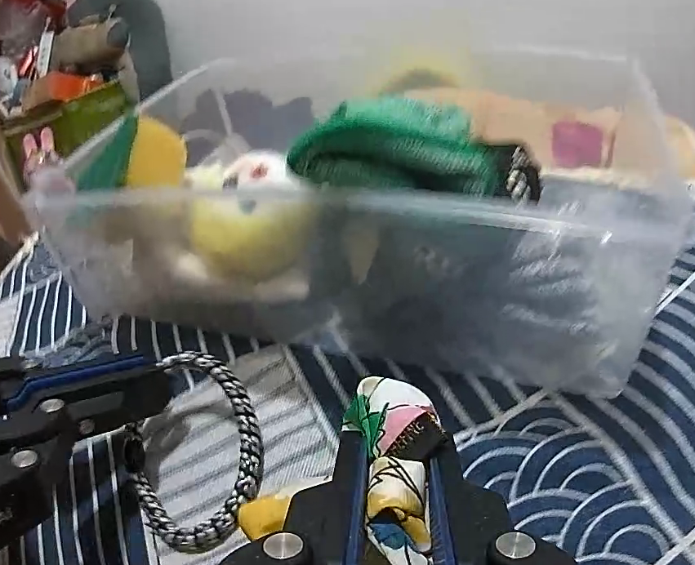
distance camera to the spot at (529, 304) ... 0.14 metres
distance camera to the spot at (258, 229) ... 0.16 metres
estimated depth of the spot at (495, 57) ... 0.23 metres
the spot at (19, 380) depth (from camera) ... 0.15 metres
3D dist the spot at (76, 496) to the spot at (244, 554) ... 0.13 metres
closer one (the spot at (76, 496), the spot at (244, 554)) ... The spot at (244, 554)
straight-line distance the spot at (529, 304) to the spot at (258, 229) ... 0.08 metres
